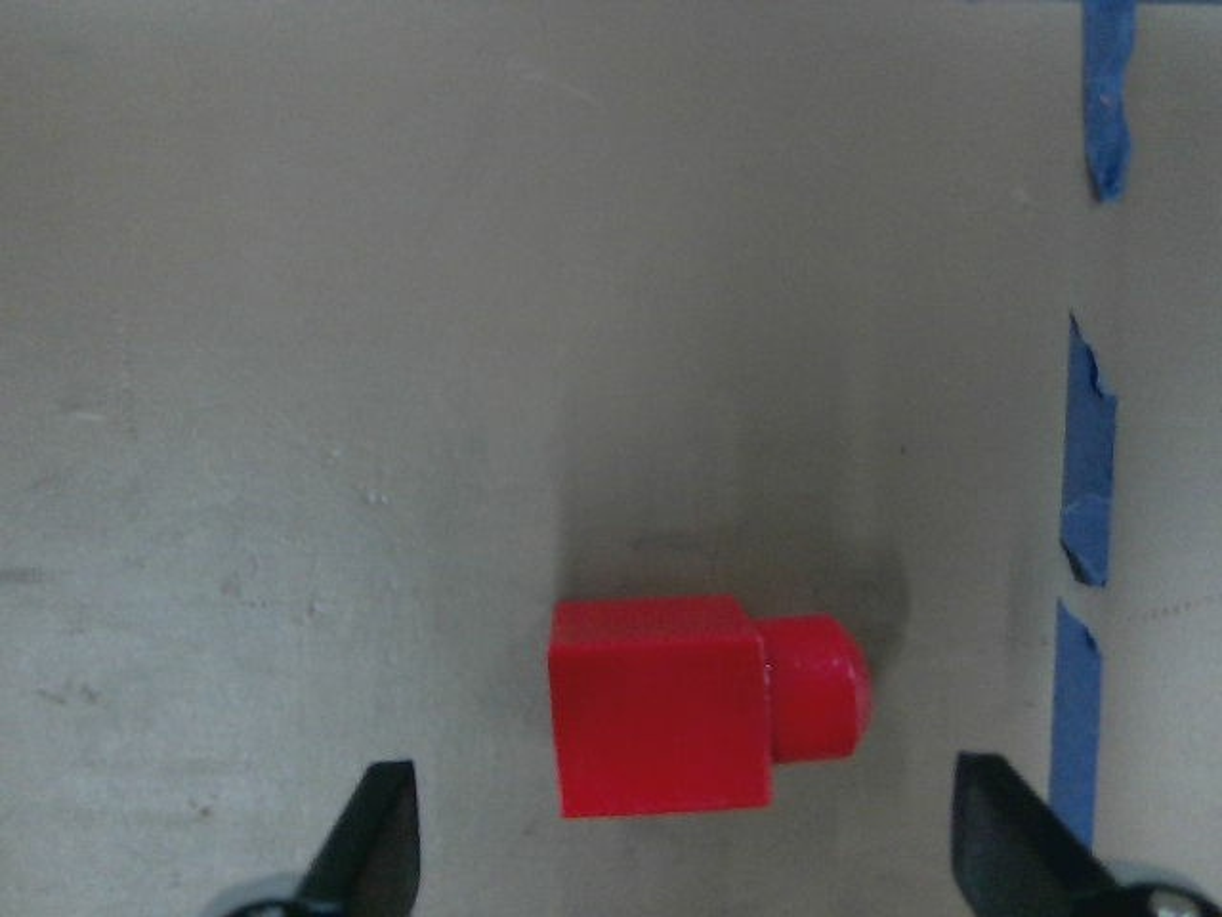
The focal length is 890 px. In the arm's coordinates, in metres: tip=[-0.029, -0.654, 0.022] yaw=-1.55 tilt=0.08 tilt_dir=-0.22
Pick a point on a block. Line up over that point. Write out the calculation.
Block: at (673, 709)
Spot straight below the gripper: (681, 780)
Gap right in the picture ≈ -0.002 m
Gap up in the picture ≈ 0.016 m
Picture right, in the arm's axes = (cos(yaw), sin(yaw)) = (cos(-1.55), sin(-1.55)) = (0.021, -1.000)
Picture up, in the arm's axes = (-sin(yaw), cos(yaw)) = (1.000, 0.021)
Move = gap right × picture right + gap up × picture up = -0.002 × (0.021, -1.000) + 0.016 × (1.000, 0.021) = (0.016, 0.002) m
New position = tip + move = (-0.029, -0.654) + (0.016, 0.002) = (-0.013, -0.652) m
Distance to move = √(0.016² + 0.002²) = 0.016 m
Lined up already (within 0.02 m)? 0.016 < 0.02, so yes
